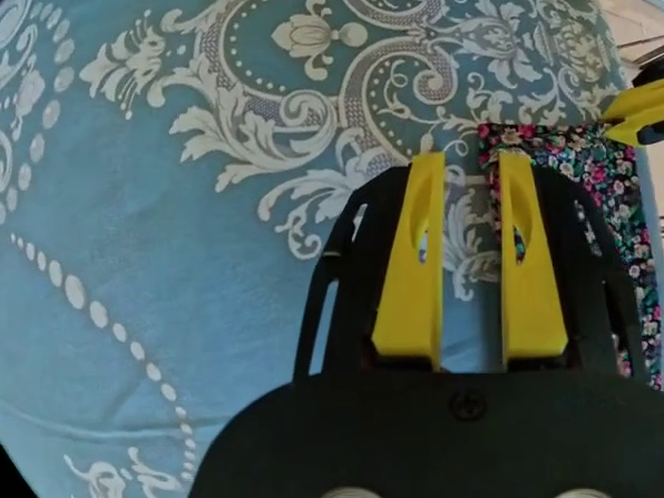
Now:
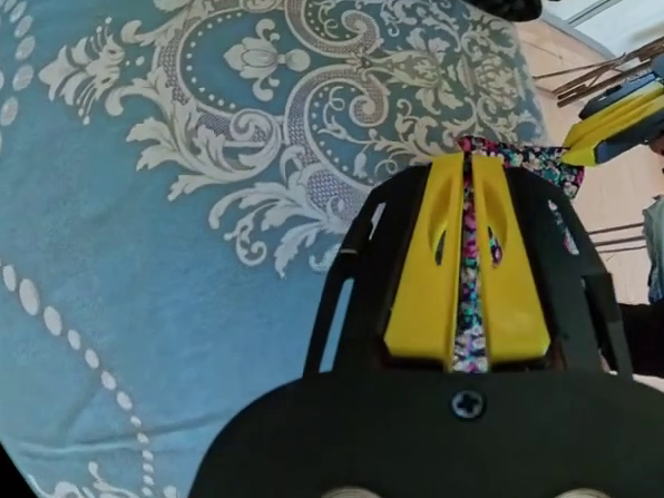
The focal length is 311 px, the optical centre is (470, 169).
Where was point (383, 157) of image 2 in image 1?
[453, 137]
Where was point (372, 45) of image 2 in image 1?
[437, 13]
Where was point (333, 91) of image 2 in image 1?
[395, 66]
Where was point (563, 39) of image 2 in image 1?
[642, 6]
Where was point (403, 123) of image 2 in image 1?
[475, 98]
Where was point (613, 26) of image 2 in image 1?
out of view
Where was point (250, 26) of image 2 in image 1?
[298, 2]
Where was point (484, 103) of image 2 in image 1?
[565, 74]
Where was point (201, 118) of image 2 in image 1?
[248, 104]
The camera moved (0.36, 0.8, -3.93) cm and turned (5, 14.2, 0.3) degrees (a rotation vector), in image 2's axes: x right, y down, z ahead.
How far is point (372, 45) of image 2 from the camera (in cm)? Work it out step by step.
In image 1: (437, 13)
Lens distortion: too large to triangulate
Estimated depth ≈ 33.8 cm
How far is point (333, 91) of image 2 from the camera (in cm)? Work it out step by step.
In image 1: (395, 66)
Lens distortion: too large to triangulate
Estimated depth ≈ 29.3 cm
